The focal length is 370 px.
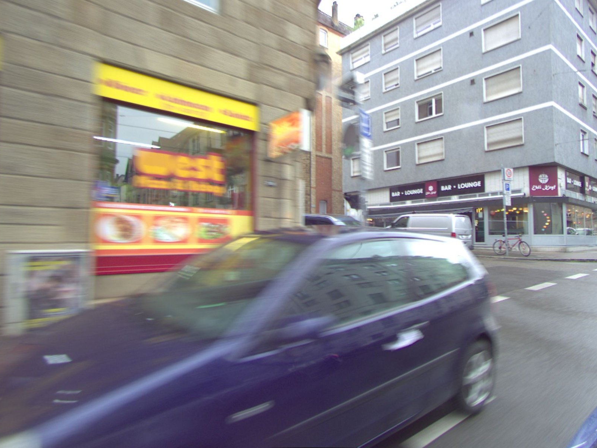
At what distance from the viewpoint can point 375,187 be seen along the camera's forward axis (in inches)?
1067

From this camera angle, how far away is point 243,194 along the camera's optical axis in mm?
7569

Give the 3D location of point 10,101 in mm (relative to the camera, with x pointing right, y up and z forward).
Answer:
(-3692, 1512, 4908)

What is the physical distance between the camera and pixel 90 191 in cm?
541

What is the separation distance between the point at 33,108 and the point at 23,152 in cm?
60

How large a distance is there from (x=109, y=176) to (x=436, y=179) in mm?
20622

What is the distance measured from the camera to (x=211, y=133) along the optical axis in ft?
33.7

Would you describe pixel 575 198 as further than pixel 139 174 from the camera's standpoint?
Yes

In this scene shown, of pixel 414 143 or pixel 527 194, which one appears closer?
pixel 527 194

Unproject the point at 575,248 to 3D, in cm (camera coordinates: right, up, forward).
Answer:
(1435, -121, 1863)

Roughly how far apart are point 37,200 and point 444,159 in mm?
21712

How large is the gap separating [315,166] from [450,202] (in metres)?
14.9

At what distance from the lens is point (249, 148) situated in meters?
7.51

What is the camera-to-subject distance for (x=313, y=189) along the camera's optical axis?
1335 inches

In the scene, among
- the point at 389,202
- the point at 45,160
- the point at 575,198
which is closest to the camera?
the point at 45,160

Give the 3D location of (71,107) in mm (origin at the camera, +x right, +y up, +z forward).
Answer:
(-3193, 1578, 5339)

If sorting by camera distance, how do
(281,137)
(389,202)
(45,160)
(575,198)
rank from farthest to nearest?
(389,202), (575,198), (281,137), (45,160)

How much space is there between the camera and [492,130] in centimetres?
2024

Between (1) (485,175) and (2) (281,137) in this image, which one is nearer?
(2) (281,137)

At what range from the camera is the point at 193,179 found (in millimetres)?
6594

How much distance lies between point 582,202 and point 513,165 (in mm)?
4479

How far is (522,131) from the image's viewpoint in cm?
1907

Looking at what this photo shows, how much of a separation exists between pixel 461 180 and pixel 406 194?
3949 mm
